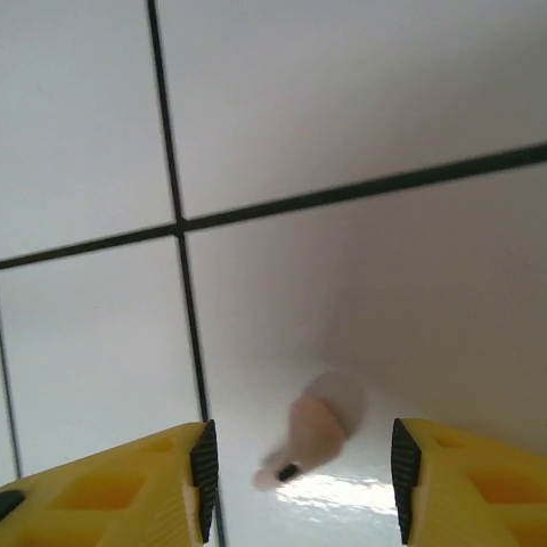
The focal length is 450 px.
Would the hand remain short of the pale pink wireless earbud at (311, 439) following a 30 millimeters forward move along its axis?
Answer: no
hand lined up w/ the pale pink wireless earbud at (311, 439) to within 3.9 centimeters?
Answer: yes
